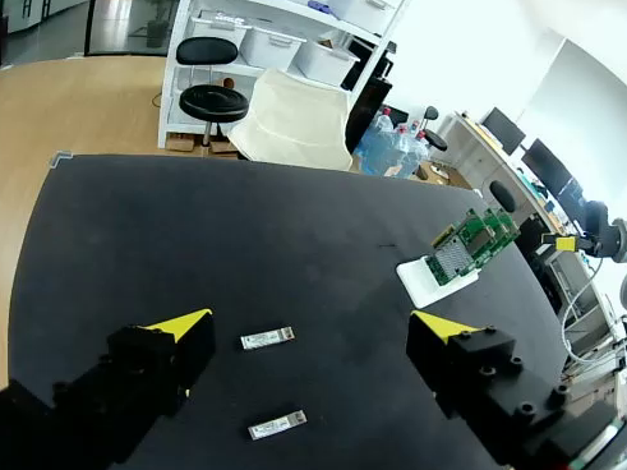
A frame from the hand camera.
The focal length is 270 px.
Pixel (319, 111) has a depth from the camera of 1.3 meters.
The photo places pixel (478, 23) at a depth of 1.6 meters.
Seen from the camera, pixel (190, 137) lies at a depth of 1.5 meters.
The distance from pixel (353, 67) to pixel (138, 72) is 2.0 meters.
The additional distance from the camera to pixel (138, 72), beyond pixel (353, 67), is 0.3 meters.
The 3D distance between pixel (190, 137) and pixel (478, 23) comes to 2.8 meters.
